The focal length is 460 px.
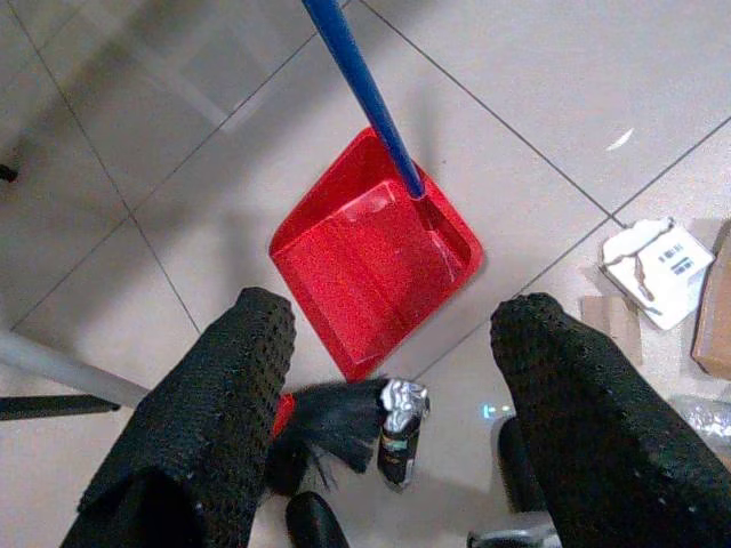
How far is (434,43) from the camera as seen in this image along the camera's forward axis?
709 millimetres

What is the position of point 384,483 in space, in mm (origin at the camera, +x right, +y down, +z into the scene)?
(25, 283, 609)

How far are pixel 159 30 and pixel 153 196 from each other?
35.1 cm

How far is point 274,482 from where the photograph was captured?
64.4 cm

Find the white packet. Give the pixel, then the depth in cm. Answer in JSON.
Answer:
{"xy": [651, 259], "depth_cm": 52.6}

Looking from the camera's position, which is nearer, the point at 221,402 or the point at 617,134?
the point at 221,402

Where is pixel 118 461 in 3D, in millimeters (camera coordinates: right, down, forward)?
(-31, 24, 58)

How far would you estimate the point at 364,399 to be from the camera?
607 mm

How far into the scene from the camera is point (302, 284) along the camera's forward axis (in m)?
0.69

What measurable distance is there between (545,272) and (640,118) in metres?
0.24

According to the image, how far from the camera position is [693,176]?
55.9cm

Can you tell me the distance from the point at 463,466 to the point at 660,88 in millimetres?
550

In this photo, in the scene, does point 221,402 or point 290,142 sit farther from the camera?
point 290,142

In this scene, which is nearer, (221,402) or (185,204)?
(221,402)

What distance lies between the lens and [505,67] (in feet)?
2.18

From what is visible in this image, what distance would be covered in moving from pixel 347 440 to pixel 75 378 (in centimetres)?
36.3

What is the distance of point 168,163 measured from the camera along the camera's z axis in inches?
33.08

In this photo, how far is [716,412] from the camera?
19.38 inches
